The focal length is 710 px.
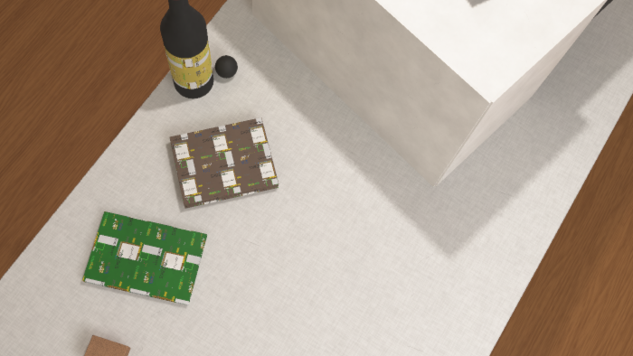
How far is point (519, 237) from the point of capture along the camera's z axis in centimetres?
127.9

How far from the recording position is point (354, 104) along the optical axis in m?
1.32

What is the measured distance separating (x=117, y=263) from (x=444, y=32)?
65.5 centimetres

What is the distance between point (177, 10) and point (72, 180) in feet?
3.85

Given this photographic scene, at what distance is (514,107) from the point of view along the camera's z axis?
4.247ft

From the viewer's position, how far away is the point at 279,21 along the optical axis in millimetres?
1325

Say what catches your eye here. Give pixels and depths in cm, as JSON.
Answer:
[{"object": "box", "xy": [107, 353], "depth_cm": 113.0}, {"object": "book", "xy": [145, 257], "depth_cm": 120.6}, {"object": "bottle", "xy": [186, 43], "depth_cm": 115.2}]

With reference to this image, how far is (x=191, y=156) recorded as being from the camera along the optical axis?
126.2cm

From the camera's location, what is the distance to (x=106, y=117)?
219.5 centimetres

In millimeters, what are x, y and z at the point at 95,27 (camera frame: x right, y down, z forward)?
(-721, -491, 2302)

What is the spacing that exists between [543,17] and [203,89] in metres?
0.60

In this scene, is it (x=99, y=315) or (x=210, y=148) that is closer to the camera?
(x=99, y=315)

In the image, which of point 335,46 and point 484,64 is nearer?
point 484,64

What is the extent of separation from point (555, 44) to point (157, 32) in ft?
5.17

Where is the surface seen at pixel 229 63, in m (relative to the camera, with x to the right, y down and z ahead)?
(-0.162, -0.211, 1.313)

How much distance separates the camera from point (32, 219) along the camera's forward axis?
2066 millimetres

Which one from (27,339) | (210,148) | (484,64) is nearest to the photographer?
(484,64)

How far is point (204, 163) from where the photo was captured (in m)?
1.26
